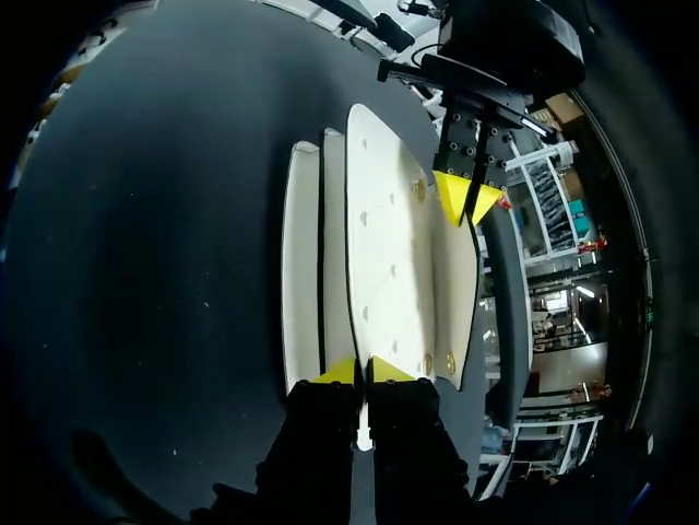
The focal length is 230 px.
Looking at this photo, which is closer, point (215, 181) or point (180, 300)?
point (180, 300)

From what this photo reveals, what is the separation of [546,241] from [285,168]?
274.4 centimetres

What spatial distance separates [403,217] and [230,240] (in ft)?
0.382

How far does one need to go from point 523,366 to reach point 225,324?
1.471 metres

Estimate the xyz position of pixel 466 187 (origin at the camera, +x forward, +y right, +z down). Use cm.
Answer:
(13.7, 7.0, -5.7)

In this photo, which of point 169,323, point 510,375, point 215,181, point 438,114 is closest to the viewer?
point 169,323

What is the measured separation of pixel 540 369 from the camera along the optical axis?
3.428 meters

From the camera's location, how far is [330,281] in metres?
0.115

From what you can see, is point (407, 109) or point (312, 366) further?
point (407, 109)

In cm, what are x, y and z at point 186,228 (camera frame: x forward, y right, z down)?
(11.3, -11.1, -2.8)

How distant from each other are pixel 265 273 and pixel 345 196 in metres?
0.082

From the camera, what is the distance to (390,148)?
0.468 feet

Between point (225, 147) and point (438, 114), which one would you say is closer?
point (225, 147)

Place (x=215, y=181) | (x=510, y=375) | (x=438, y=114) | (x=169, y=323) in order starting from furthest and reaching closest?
(x=438, y=114)
(x=510, y=375)
(x=215, y=181)
(x=169, y=323)

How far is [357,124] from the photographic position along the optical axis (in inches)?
4.52

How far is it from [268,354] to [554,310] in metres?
5.781

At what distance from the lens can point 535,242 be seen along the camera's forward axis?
3116 mm

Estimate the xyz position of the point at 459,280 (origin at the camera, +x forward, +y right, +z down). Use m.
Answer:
(0.156, 0.069, 0.006)

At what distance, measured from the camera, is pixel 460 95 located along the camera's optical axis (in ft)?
0.359

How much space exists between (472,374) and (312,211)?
0.422 meters

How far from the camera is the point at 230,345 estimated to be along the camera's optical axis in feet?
0.402

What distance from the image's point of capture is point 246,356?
128mm

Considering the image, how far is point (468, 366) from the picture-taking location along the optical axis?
1.209 feet
